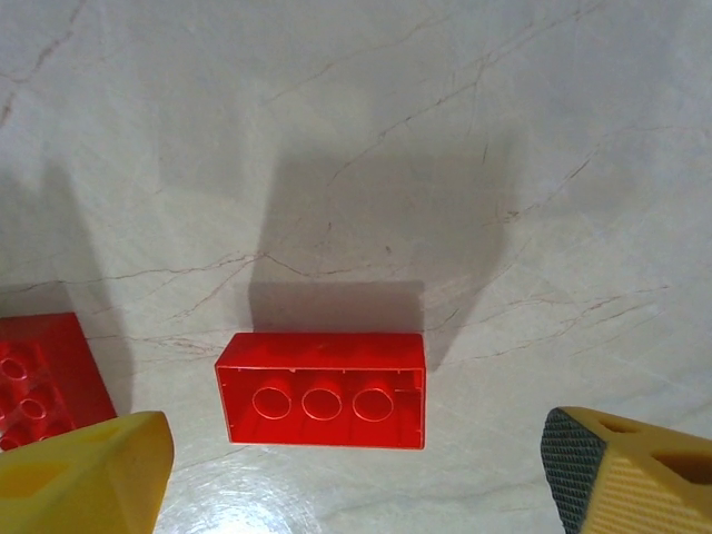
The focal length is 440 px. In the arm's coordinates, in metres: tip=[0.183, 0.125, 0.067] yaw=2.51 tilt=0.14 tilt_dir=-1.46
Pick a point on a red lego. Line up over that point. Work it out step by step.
Red lego: pixel (349, 389)
Going straight down, the gripper lands at: (370, 331)
Offset right in the image ≈ -0.006 m
Offset up in the image ≈ -0.018 m
Image right, in the arm's axes = (cos(yaw), sin(yaw)) = (cos(2.51), sin(2.51)) = (-0.807, 0.590)
Image up, in the arm's axes = (-sin(yaw), cos(yaw)) = (-0.590, -0.807)
Move = offset right × image right + offset up × image up = -0.006 × (-0.807, 0.590) + (-0.018) × (-0.590, -0.807) = (0.015, 0.011) m
New position = tip + move = (0.183, 0.125) + (0.015, 0.011) = (0.198, 0.136) m
Length of the move = √(0.015² + 0.011²) = 0.019 m
Lined up to begin with (within 0.02 m)? 0.019 < 0.02, so yes
